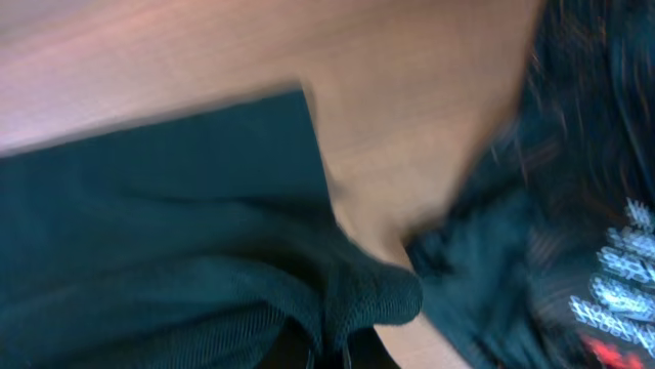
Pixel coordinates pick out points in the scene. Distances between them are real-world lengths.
Q1. Compute the norm of the vector from the spot at pixel (402, 210) to the spot at pixel (309, 205). Tell me briefly.
A1. It comes to 9.8 centimetres.

Q2. 16 centimetres: is the spot at pixel (309, 205) farther than that from the camera? Yes or no?
A2. Yes

Q3. At what distance from the camera does the spot at pixel (402, 210) appear? Tell me briefly.
A3. The depth is 34.7 centimetres.

Q4. Camera distance of the spot at pixel (530, 19)? Tell me briefly.
A4. Its depth is about 36.3 centimetres.

Q5. Is it more than 70 centimetres from the camera to the spot at pixel (407, 244)? Yes or no?
A5. No

Q6. camera to the spot at pixel (266, 223) distance pls
Tell me briefly.
A6. It's roughly 34.3 centimetres from the lens.

Q7. Quick one: depth of the spot at pixel (59, 65)? Tell me briefly.
A7. 37.9 centimetres, roughly.

Q8. Find the distance between the spot at pixel (368, 243) and the camera. Tell me briefly.
A8. Depth: 34.5 centimetres.

